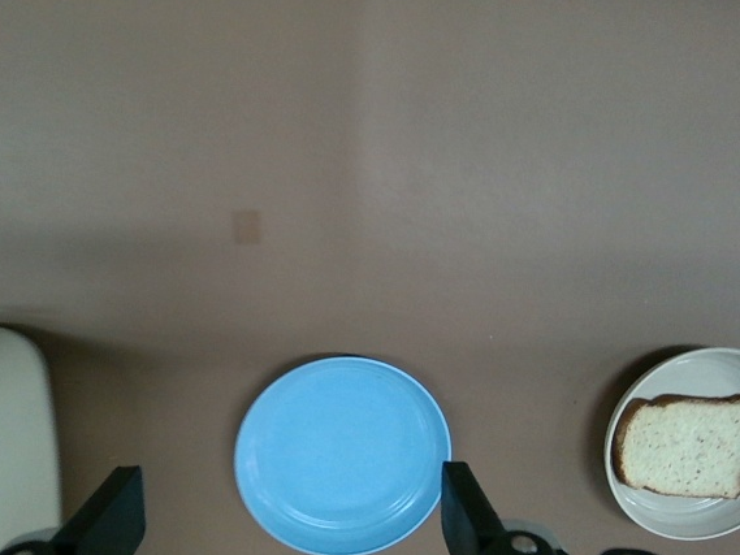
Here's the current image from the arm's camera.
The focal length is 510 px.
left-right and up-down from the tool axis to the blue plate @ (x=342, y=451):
2.4 centimeters to the right; 12.2 centimeters down
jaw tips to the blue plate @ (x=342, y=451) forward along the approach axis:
30.2 centimeters
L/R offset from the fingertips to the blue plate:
2.4 centimeters to the right
